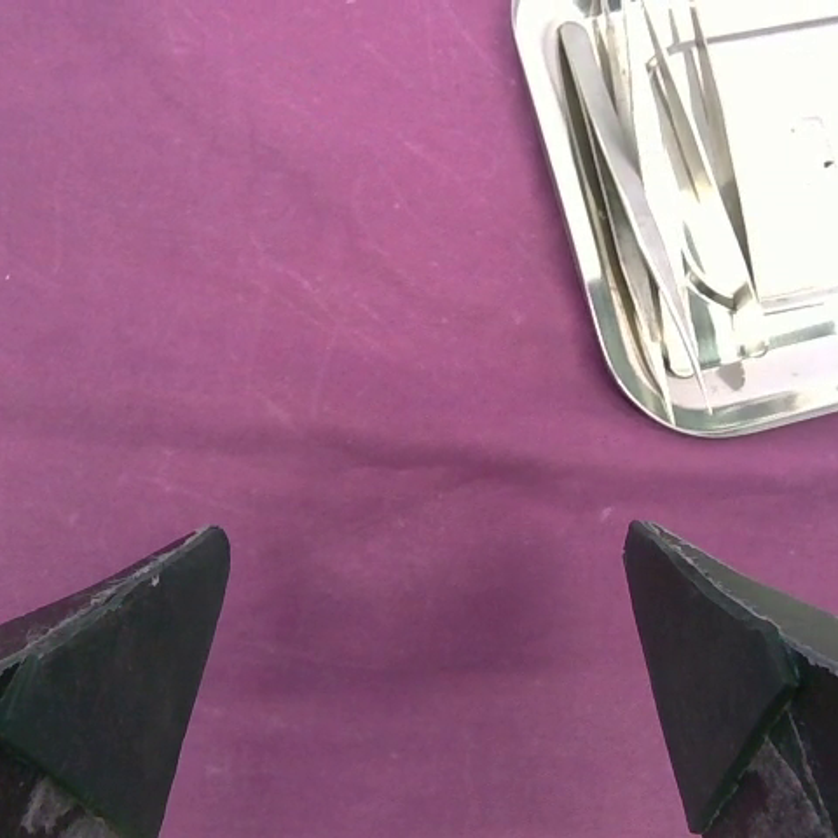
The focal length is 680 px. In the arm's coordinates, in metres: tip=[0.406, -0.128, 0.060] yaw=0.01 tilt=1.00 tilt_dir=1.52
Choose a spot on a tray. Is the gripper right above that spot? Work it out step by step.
Tray: pixel (786, 173)
Going straight down, the gripper lands at: (418, 535)
Error right in the picture ≈ 0.116 m
Error up in the picture ≈ 0.116 m
Picture right, in the arm's axes = (cos(yaw), sin(yaw)) = (cos(0.01), sin(0.01)) = (1.000, 0.010)
Picture up, in the arm's axes = (-sin(yaw), cos(yaw)) = (-0.010, 1.000)
Move = error right × picture right + error up × picture up = 0.116 × (1.000, 0.010) + 0.116 × (-0.010, 1.000) = (0.115, 0.117) m
New position = tip + move = (0.406, -0.128) + (0.115, 0.117) = (0.521, -0.011) m
Distance to move = √(0.115² + 0.117²) = 0.164 m
Lined up (within 0.02 m)? 0.164 ≥ 0.02, so no
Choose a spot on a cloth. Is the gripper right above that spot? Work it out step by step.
Cloth: pixel (234, 269)
Going straight down, the gripper lands at: (418, 535)
Error right in the picture ≈ -0.053 m
Error up in the picture ≈ 0.075 m
Picture right, in the arm's axes = (cos(yaw), sin(yaw)) = (cos(0.01), sin(0.01)) = (1.000, 0.010)
Picture up, in the arm's axes = (-sin(yaw), cos(yaw)) = (-0.010, 1.000)
Move = error right × picture right + error up × picture up = -0.053 × (1.000, 0.010) + 0.075 × (-0.010, 1.000) = (-0.054, 0.074) m
New position = tip + move = (0.406, -0.128) + (-0.054, 0.074) = (0.352, -0.054) m
Distance to move = √((-0.054)² + 0.074²) = 0.092 m
Lined up (within 0.02 m)? 0.092 ≥ 0.02, so no
